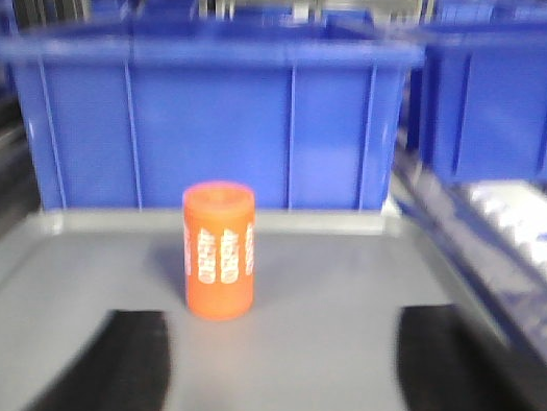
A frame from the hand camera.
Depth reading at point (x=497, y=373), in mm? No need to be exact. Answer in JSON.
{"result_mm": 81}

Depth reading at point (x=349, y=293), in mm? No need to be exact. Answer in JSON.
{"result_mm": 387}

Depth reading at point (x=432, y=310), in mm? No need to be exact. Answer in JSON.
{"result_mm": 106}

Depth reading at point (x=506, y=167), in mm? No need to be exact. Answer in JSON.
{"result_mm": 629}

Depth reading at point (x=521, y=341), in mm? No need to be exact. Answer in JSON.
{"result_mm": 319}

